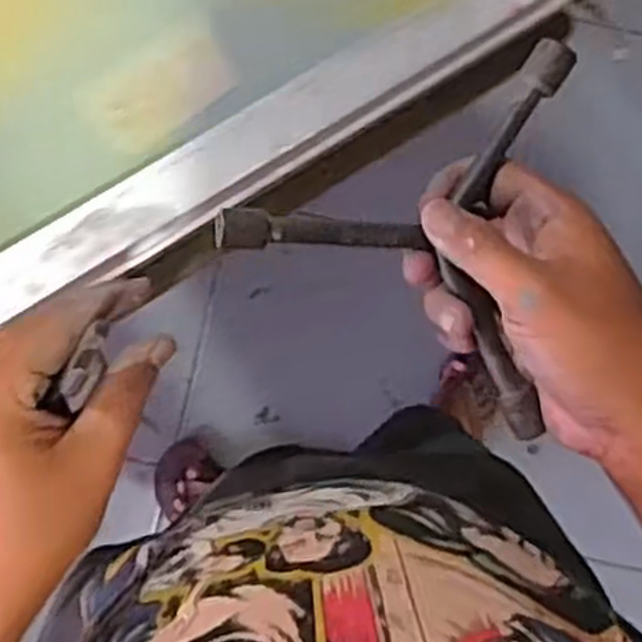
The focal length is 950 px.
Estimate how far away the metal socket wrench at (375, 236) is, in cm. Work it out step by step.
Edges: (541, 39), (538, 441)
Physical span parallel to the image plane ≈ 15.9 cm
Span in pixels = √((541 − 538)² + (441 − 39)²) = 402 px
Distance = focal length × physical span / span in pixels = 950 × 15.9 / 402 = 37.6 cm
